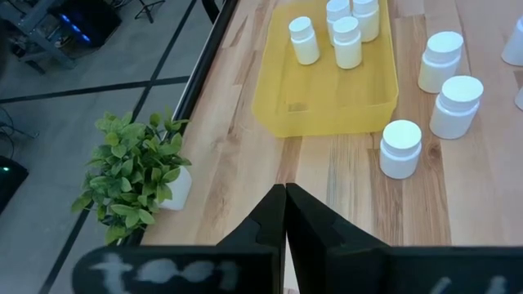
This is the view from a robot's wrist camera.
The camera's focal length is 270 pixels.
Is the claw hovering to the right of the yellow basket at x=319, y=99? Reply YES or NO.
NO
From the gripper, is the bottle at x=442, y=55 toward the left or right edge of the image?
right
To get to the bottle, must the small plant move right or left in the picture?
right
is the bottle down or up from the small plant in the frame
up
Image-space vertical direction of the yellow basket at x=319, y=99 relative to the small plant: up or down?
up
